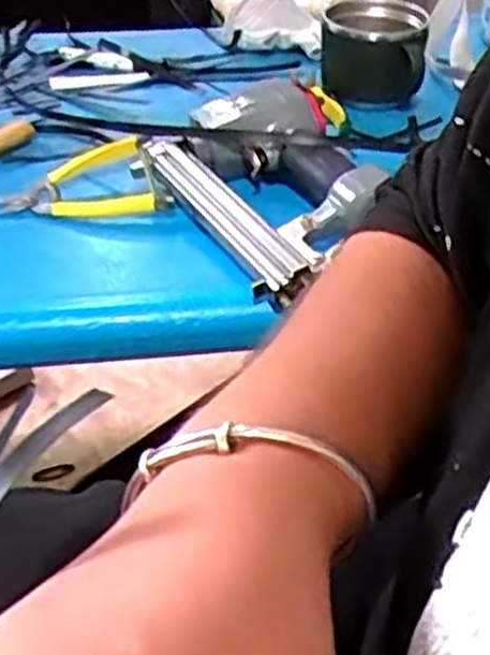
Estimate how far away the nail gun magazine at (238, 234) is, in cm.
62.8
